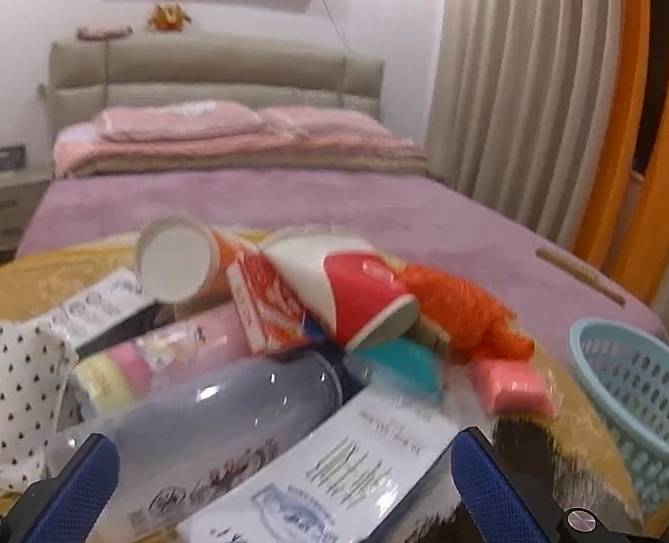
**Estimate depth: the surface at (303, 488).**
~5.9 in

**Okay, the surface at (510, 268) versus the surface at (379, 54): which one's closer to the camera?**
the surface at (510, 268)

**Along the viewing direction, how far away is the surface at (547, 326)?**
~32.0 in

